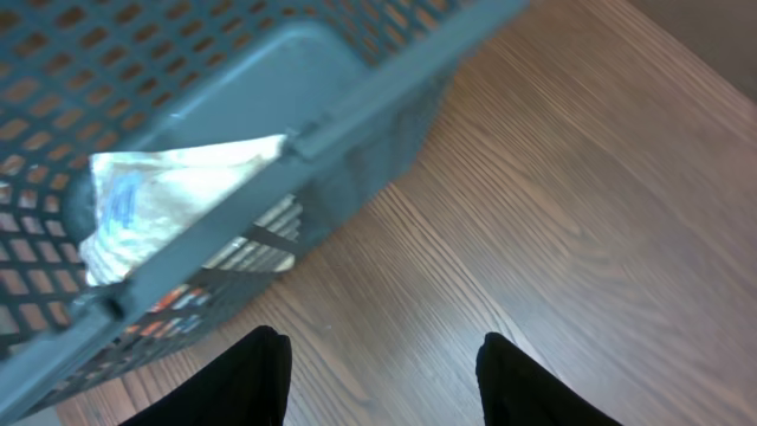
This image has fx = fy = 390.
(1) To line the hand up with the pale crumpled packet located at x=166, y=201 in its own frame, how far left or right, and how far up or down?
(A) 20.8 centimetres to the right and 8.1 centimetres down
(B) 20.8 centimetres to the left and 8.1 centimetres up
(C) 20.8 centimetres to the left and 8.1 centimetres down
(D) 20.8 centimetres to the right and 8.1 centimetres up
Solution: (C)
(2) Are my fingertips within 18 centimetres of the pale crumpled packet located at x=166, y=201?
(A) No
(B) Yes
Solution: (A)
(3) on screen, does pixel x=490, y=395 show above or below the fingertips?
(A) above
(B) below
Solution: (B)
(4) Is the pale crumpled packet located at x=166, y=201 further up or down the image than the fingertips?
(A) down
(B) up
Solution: (B)
